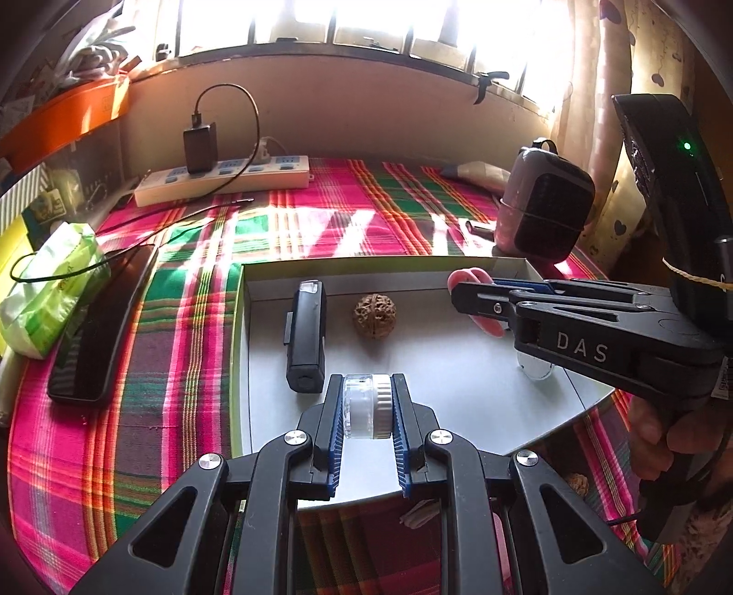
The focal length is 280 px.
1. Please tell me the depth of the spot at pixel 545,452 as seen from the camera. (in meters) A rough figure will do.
0.14 m, roughly.
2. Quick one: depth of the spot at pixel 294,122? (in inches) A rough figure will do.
Maybe 16 in.
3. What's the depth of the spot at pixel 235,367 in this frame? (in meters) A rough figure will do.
Roughly 0.12 m.
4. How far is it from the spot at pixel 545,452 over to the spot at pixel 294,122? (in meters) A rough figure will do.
Roughly 0.56 m.
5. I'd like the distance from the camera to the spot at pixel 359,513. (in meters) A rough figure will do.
Roughly 0.11 m from the viewpoint.
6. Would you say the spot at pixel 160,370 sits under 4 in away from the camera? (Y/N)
N
